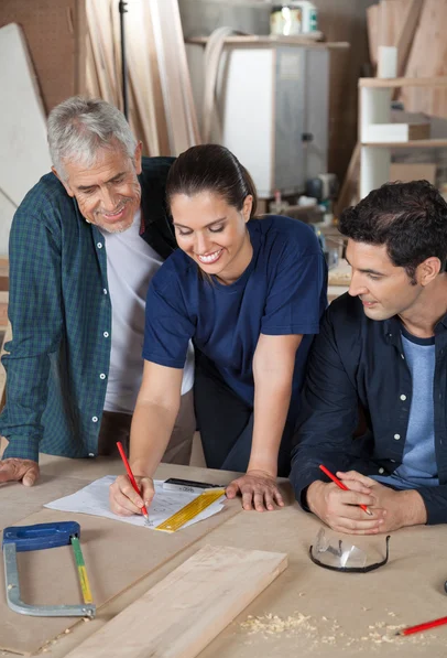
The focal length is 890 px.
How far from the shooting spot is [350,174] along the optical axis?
23.1 feet

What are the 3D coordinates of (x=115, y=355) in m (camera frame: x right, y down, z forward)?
(-0.30, 0.07, 2.46)

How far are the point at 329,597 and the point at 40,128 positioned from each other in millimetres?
2486

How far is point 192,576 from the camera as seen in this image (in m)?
1.53

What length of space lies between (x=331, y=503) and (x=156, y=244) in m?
0.91

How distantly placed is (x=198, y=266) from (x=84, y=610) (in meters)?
0.88

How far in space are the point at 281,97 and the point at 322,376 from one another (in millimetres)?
4352

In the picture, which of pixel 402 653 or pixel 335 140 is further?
pixel 335 140

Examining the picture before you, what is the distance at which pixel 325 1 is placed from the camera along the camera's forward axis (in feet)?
23.9

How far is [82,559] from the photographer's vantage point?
1620 mm

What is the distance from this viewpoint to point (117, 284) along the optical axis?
7.87 feet

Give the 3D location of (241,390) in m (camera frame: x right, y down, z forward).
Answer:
(0.05, 0.16, 2.35)

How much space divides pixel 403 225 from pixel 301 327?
1.12 feet

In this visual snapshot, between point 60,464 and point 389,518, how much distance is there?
895mm

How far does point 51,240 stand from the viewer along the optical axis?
219cm

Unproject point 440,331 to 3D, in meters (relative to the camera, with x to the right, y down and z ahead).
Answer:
(0.47, 0.00, 1.92)

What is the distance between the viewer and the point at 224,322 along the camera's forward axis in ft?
6.98

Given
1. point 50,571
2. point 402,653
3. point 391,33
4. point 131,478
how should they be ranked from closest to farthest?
1. point 402,653
2. point 50,571
3. point 131,478
4. point 391,33

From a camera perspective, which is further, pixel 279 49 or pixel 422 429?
pixel 279 49

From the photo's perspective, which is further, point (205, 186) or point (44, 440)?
point (44, 440)

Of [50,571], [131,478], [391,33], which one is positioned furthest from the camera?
[391,33]

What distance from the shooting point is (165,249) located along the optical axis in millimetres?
2393

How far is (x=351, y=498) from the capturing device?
1.80m
